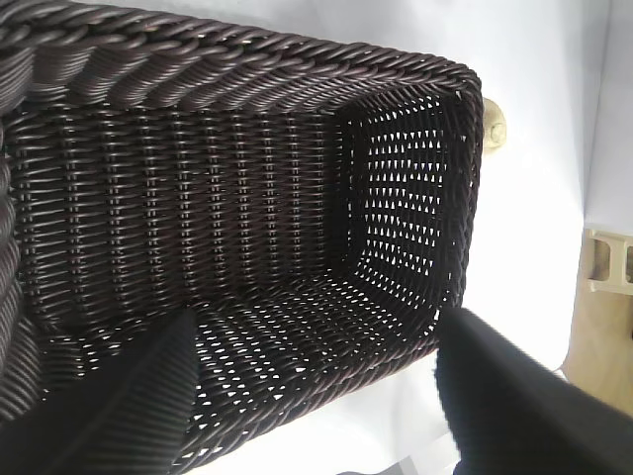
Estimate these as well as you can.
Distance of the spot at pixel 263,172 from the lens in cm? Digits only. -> 32.5
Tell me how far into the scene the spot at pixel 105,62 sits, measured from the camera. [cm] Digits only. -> 19.1
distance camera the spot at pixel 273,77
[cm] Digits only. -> 23.2
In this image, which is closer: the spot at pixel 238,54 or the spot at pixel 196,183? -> spot at pixel 238,54
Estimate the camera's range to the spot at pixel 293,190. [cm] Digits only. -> 34.3
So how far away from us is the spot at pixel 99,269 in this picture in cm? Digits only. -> 27.4
